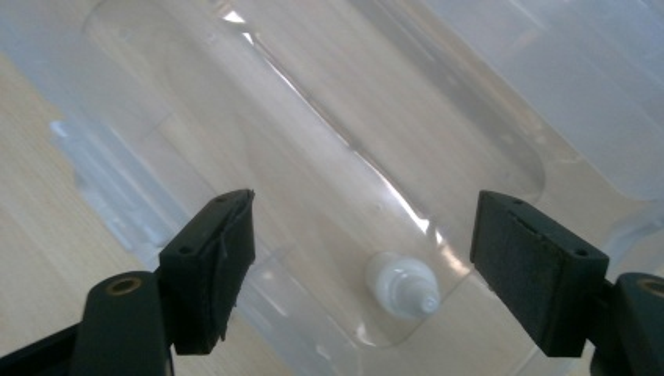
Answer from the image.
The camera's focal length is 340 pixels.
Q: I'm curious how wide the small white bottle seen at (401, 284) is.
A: 5.1 centimeters
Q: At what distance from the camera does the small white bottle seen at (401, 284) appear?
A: 22.0 centimeters
